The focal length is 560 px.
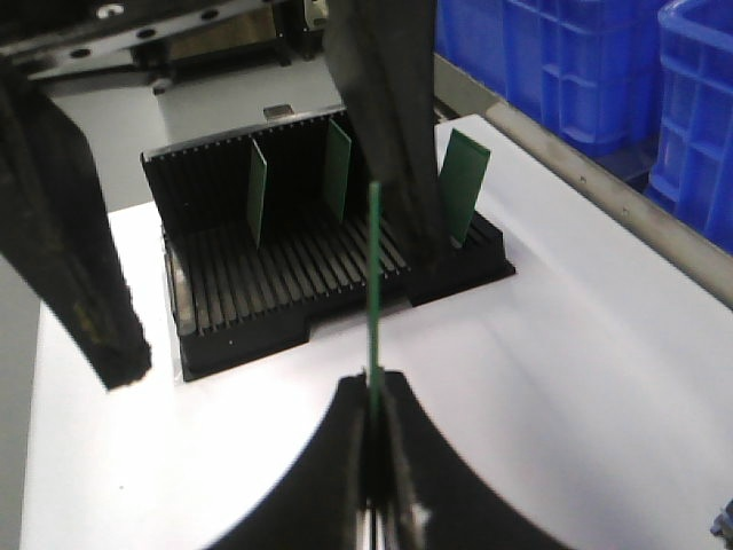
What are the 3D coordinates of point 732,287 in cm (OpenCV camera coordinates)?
(26.1, 1.8, 40.2)

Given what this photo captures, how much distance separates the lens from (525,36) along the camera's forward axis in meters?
0.532

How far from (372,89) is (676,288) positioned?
0.395 meters

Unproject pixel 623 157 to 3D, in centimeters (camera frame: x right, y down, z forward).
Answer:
(23.1, -9.2, 50.3)

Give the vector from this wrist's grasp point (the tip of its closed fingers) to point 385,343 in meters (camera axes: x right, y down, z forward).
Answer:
(0.013, 0.028, 0.297)

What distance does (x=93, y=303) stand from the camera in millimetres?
111

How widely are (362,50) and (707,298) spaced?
0.401 m

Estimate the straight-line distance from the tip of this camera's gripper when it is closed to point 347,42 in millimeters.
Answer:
78

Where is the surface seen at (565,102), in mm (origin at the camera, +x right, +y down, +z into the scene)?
(185, -145, 518)

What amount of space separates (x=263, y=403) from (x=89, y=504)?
0.116 meters

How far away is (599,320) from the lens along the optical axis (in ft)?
1.352

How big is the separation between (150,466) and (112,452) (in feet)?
0.101

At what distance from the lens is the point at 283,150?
49.9 cm

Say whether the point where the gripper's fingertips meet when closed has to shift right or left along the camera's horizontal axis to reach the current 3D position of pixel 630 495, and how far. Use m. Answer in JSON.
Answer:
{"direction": "right", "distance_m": 0.145}

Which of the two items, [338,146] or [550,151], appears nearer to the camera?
[338,146]

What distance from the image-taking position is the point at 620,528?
0.303 m

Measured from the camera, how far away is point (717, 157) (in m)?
0.374

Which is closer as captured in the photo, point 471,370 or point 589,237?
point 471,370

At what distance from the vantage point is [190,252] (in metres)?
0.477

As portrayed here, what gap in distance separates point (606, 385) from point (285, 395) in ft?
0.697

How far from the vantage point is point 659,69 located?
1.545ft

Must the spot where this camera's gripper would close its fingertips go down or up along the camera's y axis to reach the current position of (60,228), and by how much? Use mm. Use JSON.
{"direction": "up", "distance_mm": 38}

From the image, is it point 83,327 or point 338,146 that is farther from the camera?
point 338,146

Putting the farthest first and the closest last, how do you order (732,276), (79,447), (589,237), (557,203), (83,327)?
(557,203), (589,237), (732,276), (79,447), (83,327)

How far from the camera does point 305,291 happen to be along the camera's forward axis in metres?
0.411

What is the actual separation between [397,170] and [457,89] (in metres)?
0.638

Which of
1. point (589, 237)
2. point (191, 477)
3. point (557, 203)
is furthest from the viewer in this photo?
point (557, 203)
